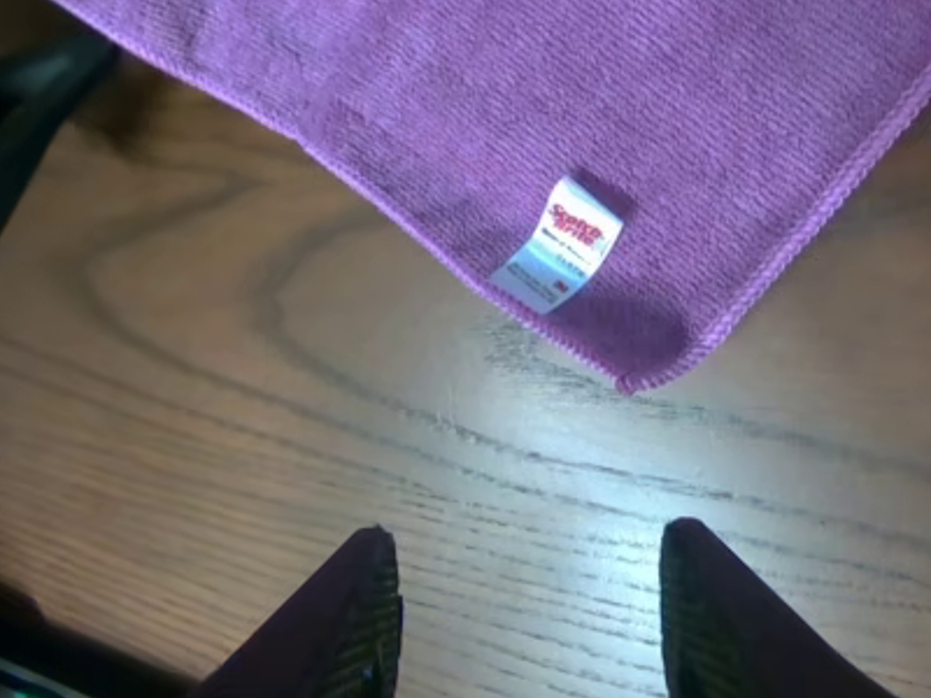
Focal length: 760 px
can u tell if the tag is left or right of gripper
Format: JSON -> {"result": "right"}
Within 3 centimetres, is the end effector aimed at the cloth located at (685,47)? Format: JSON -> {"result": false}
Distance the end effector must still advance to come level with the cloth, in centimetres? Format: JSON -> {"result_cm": 12.6}
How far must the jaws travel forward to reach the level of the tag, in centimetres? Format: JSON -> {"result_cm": 12.0}
